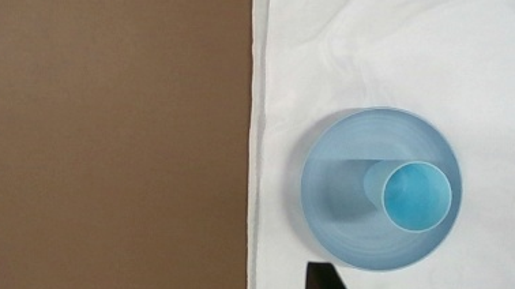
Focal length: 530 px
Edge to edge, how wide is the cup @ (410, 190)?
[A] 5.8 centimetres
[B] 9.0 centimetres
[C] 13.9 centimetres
B
